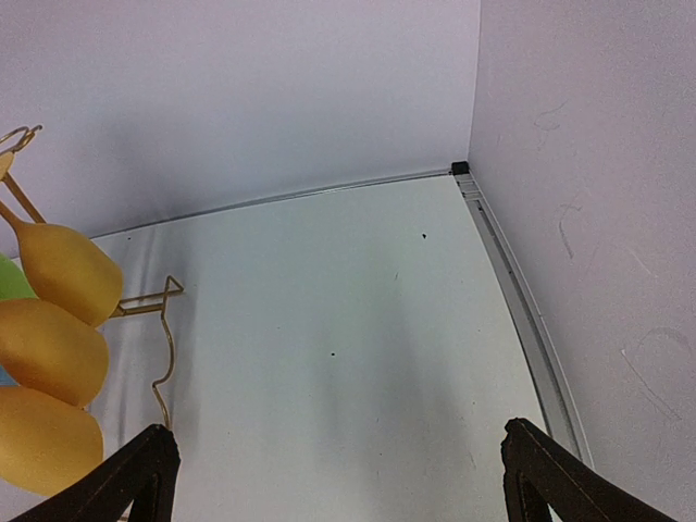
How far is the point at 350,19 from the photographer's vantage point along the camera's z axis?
439 millimetres

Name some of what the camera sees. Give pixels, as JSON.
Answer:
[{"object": "rack wire", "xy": [163, 326]}]

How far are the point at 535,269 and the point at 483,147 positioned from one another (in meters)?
0.224

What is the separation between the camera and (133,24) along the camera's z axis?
39.3 cm

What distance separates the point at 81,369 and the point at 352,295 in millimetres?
342

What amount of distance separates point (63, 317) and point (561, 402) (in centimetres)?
52.7

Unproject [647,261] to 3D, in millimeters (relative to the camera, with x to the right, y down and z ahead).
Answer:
(260, 0, 243)

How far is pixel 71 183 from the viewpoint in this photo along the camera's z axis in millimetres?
572

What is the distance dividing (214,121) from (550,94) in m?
0.474

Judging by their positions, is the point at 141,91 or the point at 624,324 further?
the point at 141,91

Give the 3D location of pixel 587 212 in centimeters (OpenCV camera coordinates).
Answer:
(25.1, -5.0, 32.1)

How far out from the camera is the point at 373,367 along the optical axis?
42.9 centimetres

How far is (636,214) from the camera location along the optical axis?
25.0 centimetres

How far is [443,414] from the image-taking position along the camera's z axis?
0.381 metres

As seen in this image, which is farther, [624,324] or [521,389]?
[521,389]

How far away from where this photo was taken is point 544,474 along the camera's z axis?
0.069 metres

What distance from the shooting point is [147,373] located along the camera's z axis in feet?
1.498

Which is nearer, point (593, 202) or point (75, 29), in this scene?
point (593, 202)
